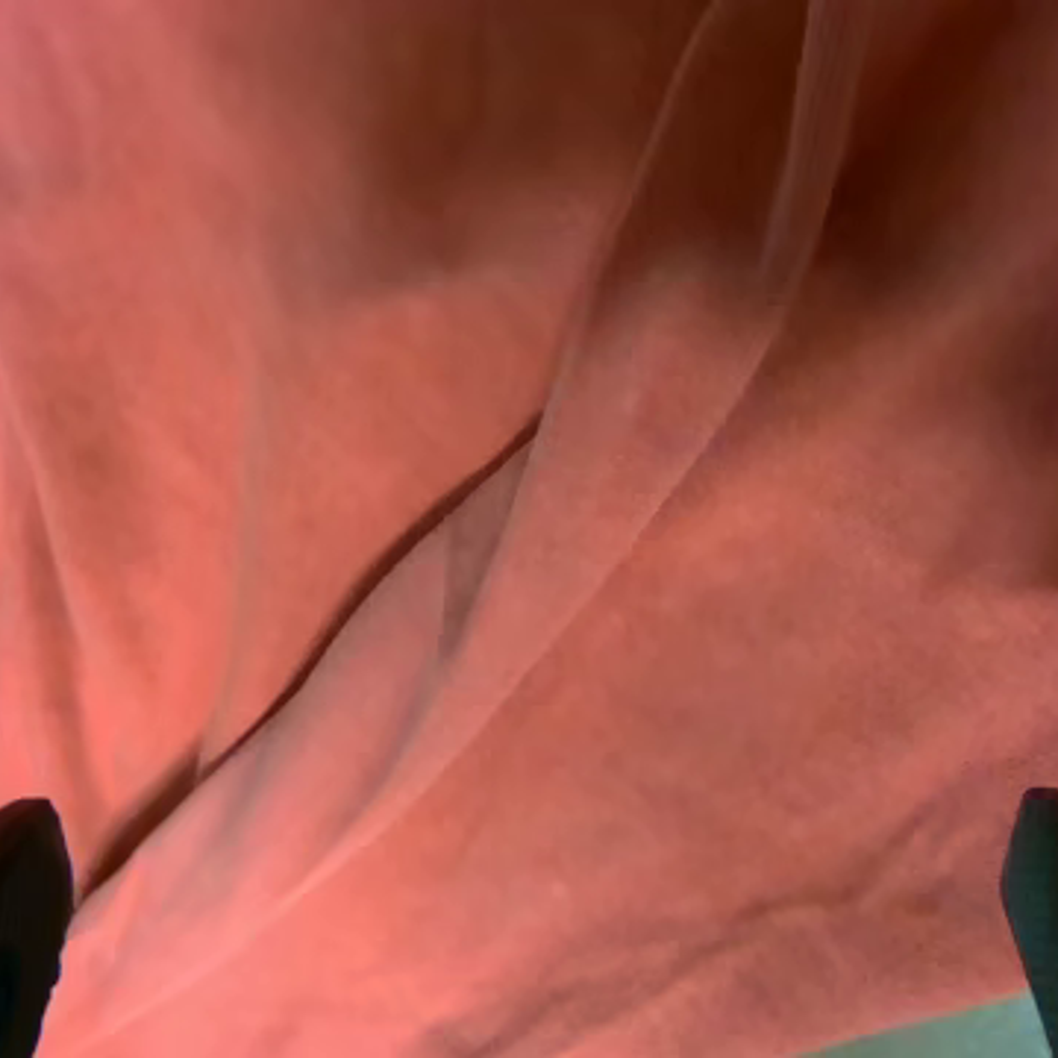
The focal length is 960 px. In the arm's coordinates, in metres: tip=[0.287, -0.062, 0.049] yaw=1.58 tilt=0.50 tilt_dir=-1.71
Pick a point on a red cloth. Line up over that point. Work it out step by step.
Red cloth: at (533, 733)
Going straight down, the gripper lands at: (720, 633)
Error right in the picture: about -0.032 m
Error up in the picture: about -0.028 m
Picture right, in the arm's axes = (cos(yaw), sin(yaw)) = (cos(1.58), sin(1.58)) = (-0.009, 1.000)
Picture up, in the arm's axes = (-sin(yaw), cos(yaw)) = (-1.000, -0.009)
Move = error right * picture right + error up * picture up = -0.032 * (-0.009, 1.000) + (-0.028) * (-1.000, -0.009) = (0.028, -0.032) m
New position = tip + move = (0.287, -0.062) + (0.028, -0.032) = (0.315, -0.094) m
Distance to move = sqrt(0.028^2 + (-0.032)^2) = 0.043 m
Already lined up (within 0.02 m)? 0.043 >= 0.02, so no
